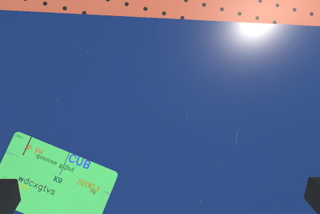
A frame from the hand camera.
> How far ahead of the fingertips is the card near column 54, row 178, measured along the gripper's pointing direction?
about 97 mm
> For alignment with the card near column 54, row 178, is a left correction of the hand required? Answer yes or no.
yes
